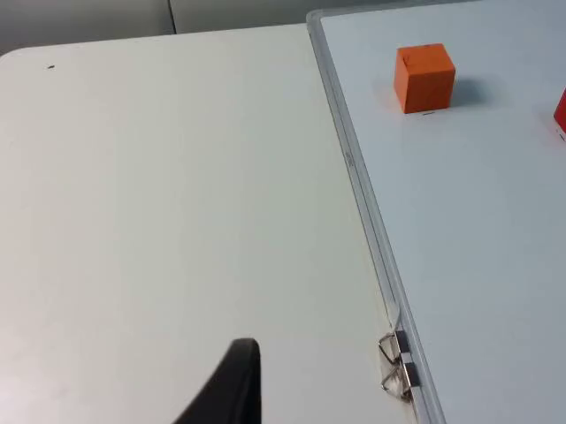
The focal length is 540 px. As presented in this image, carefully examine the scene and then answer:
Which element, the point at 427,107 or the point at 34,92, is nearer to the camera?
the point at 427,107

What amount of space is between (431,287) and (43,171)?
1.347ft

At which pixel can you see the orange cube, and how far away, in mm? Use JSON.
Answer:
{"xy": [424, 79], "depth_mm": 570}

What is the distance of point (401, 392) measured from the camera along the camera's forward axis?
401mm

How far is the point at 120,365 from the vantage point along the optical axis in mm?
426

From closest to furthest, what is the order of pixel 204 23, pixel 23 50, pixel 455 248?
pixel 455 248
pixel 23 50
pixel 204 23

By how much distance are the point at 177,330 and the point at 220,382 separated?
0.366 metres

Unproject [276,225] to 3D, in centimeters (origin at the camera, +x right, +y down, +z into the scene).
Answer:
(-0.9, 0.4, 51.4)

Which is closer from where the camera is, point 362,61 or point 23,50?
point 362,61

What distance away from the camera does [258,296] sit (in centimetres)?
46.3

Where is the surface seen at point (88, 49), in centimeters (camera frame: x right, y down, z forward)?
(-26.4, -23.1, 73.1)

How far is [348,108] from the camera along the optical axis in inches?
24.31

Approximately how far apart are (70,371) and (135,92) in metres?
0.364

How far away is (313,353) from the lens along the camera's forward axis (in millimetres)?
426

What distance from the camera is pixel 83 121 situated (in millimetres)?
630

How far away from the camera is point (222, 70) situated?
68.8 centimetres

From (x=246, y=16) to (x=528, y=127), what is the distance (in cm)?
42.7

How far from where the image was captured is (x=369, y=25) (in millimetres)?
728
